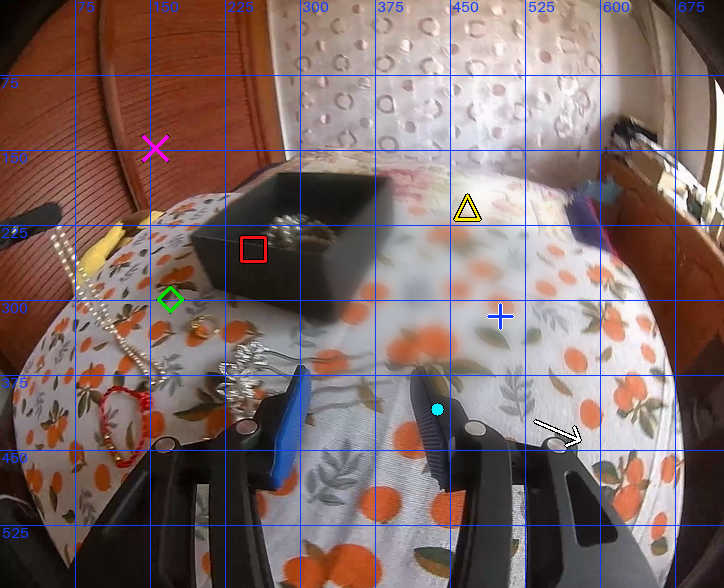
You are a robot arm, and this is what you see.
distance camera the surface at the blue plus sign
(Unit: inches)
7
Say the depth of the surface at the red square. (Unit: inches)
7
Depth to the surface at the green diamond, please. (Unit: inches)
9
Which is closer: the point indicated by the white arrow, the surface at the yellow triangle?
point indicated by the white arrow
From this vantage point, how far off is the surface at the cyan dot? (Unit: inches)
3
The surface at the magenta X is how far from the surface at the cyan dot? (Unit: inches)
43
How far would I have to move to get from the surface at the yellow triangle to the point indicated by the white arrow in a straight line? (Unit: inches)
35
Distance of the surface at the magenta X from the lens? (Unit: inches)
27
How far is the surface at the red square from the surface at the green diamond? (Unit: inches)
5
